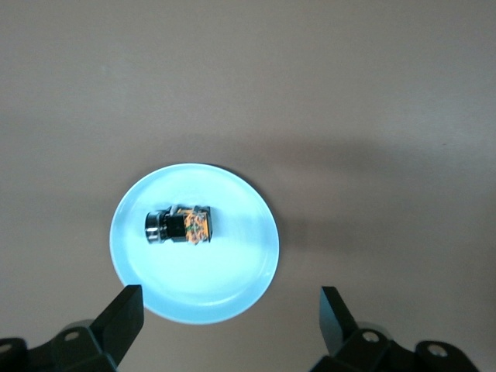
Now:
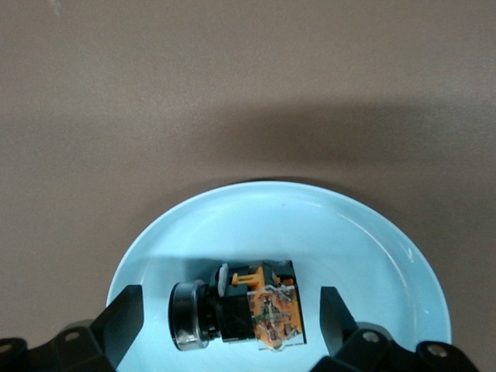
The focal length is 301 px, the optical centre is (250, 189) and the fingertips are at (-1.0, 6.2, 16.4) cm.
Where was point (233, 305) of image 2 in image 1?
[176, 220]
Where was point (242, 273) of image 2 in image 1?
[184, 208]
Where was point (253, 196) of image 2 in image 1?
[195, 172]
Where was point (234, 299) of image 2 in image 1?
[177, 218]
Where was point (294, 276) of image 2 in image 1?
[209, 212]
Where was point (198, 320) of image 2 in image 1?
[159, 228]
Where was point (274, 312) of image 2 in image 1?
[196, 226]
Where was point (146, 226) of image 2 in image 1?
[137, 183]
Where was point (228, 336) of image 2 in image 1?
[172, 236]
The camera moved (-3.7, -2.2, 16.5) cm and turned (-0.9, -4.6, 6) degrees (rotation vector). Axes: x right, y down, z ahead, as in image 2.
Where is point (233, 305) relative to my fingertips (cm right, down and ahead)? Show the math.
Match in image 1: (176, 220)
Lens distortion: small
Without the rotation = (176, 220) rotated by (0.9, 4.6, -6) degrees = (205, 221)
Disparity in y = 221 - 305 = -84 px
Pixels from centre = 221 - 189 = 32 px
Depth = (focal length * move down - pixels from centre * move ahead) / disparity = (301 * (-2.2) - 32 * 16.5) / (-84) = (-662.2 - 528) / (-84) = -1190.2 / (-84) = 14.2 cm
Right of the camera = (x - centre x) * depth / focal length = (233 - 250) * 14.2 / 301 = -0.8 cm
Down from the camera = (y - centre y) * depth / focal length = (305 - 189) * 14.2 / 301 = 5.5 cm
Offset = (right, down, depth) - fingertips = (-0.8, 5.5, 14.2) - (-1.0, 6.2, 16.4) = (0.2, -0.7, -2.2) cm
Between the fingers? yes
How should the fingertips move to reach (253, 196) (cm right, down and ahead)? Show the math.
Match in image 1: (195, 172)
Lens distortion: small
Without the rotation = (195, 172) rotated by (0.9, 4.6, -6) degrees = (218, 172)
Disparity in x = 218 - 253 = -35 px
Pixels from centre = 218 - 250 = -32 px
Depth = (focal length * move right - pixels from centre * move ahead) / disparity = (301 * (-3.7) - (-32) * 16.5) / (-35) = (-1113.7 - (-528)) / (-35) = -585.7 / (-35) = 16.7 cm
Right of the camera = (x - centre x) * depth / focal length = (253 - 250) * 16.7 / 301 = 0.2 cm
Down from the camera = (y - centre y) * depth / focal length = (196 - 189) * 16.7 / 301 = 0.4 cm
Offset = (right, down, depth) - fingertips = (0.2, 0.4, 16.7) - (-1.0, 6.2, 16.4) = (1.2, -5.8, 0.3) cm
Between the fingers? no
